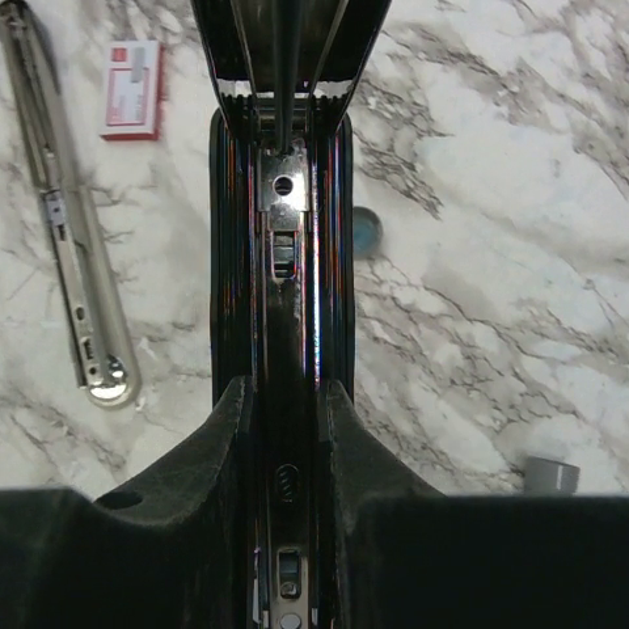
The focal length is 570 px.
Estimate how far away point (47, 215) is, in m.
0.371
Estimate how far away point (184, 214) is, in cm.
38.6
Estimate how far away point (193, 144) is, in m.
0.391
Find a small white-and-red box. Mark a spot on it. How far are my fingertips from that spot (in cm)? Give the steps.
Where the fingertips would meet: at (295, 390), depth ≈ 14.9 cm
Small white-and-red box: at (133, 77), depth ≈ 39.2 cm
Ahead = object depth − fingertip depth = 39.2 − 14.9 = 24.3 cm
Right of the fingertips ≈ -12.1 cm
Down from the fingertips ≈ -18.5 cm
Distance = √(ahead² + right² + down²) = √(24.3² + (-12.1)² + (-18.5)²) = 32.9 cm
